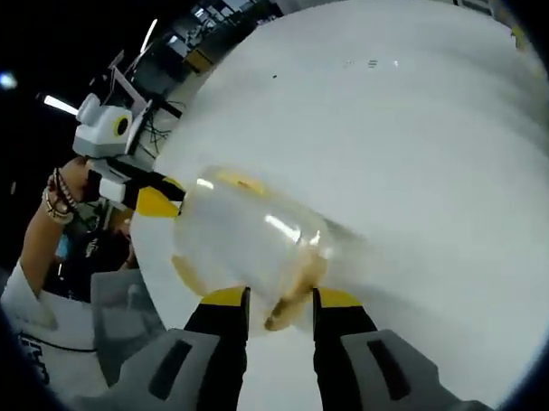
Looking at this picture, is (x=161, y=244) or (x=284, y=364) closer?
(x=284, y=364)

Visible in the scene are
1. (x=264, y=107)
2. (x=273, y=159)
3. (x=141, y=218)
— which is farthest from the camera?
(x=141, y=218)

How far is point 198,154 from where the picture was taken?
0.406 metres

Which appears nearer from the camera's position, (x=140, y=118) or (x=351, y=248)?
(x=351, y=248)

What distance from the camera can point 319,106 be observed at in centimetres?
24.8

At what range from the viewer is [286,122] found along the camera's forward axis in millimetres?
274

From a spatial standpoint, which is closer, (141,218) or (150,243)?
(150,243)

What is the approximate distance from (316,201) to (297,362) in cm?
18.2

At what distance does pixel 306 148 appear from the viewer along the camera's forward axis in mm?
237

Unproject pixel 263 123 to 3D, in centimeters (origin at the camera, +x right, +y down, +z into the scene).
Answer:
(-1.9, -14.1, 30.6)

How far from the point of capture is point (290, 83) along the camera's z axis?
12.07 inches

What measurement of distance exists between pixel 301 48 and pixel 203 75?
475.8 cm

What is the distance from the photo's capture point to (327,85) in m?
0.254

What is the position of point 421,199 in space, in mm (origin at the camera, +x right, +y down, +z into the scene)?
(137, -6, 142)

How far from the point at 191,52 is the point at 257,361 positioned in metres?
5.604

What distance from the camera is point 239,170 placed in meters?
0.298

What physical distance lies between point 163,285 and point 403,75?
57.9 cm

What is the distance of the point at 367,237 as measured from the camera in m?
0.163

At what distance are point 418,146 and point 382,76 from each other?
0.452 feet

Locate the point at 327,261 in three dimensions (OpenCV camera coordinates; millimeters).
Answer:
(52, 55, 177)

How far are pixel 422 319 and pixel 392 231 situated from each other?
0.090 m

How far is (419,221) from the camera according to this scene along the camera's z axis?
13.7cm

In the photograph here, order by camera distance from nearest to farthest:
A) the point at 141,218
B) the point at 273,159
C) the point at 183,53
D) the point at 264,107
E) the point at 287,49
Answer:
the point at 273,159
the point at 264,107
the point at 287,49
the point at 141,218
the point at 183,53
